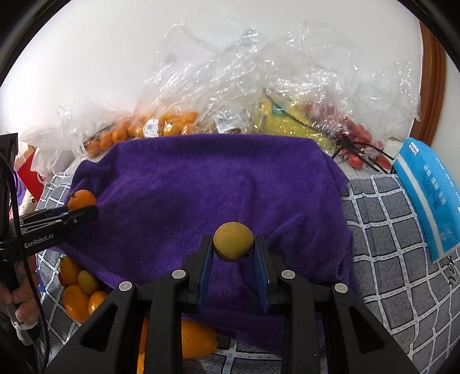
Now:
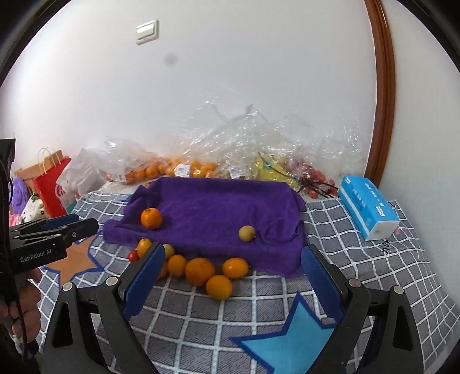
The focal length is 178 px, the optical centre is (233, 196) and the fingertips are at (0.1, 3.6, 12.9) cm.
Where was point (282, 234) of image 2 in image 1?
[306, 253]
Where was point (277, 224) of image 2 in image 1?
[296, 228]
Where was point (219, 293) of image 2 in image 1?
out of view
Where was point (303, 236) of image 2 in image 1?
[350, 267]
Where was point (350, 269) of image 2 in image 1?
[410, 331]
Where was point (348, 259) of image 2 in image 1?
[411, 311]
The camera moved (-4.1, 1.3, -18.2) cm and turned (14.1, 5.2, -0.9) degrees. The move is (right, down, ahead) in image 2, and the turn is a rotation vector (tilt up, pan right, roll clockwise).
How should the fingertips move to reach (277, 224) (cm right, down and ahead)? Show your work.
In image 1: (296, 228)
Lens distortion: small
With the camera's turn undone = (296, 228) rotated by (-14.1, -5.2, 0.9) degrees = (282, 276)
Parallax in y = 276 − 224 = 52 px
Pixels from centre = 276 − 196 = 80 px
Depth = (focal length × move down − pixels from centre × move ahead) ÷ parallax = (178 × 1.3 − 80 × (-18.2)) ÷ 52 = (231.4 − (-1456)) ÷ 52 = 1687.4 ÷ 52 = 32.5 cm
Right of the camera ≈ 8.3 cm
Down from the camera ≈ 5.3 cm
From the fingertips = (right, down, depth) − fingertips = (8.3, 5.3, 32.5) − (0.1, 3.6, 12.9) = (8.2, 1.7, 19.6) cm
Would the fingertips close on that exact spot? no
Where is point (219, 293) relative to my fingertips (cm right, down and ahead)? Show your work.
In image 1: out of view, so can't triangulate
Depth ≈ 20.2 cm
Right of the camera ≈ -1.7 cm
Down from the camera ≈ 12.4 cm
From the fingertips = (right, down, depth) − fingertips = (-1.7, 12.4, 20.2) − (0.1, 3.6, 12.9) = (-1.8, 8.8, 7.3) cm
Would the fingertips close on that exact spot? no
